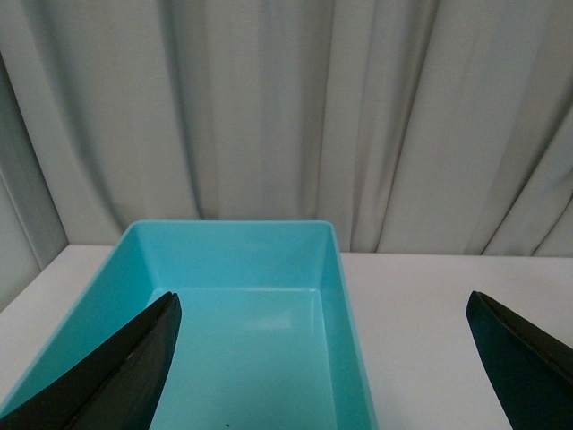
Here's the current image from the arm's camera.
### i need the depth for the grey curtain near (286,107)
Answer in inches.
16 inches

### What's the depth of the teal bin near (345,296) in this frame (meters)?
0.31 meters

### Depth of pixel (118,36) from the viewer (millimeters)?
368 millimeters

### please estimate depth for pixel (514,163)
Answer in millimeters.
454 millimeters

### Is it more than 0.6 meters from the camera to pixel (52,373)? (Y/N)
N

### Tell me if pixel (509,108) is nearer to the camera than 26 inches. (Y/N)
Y

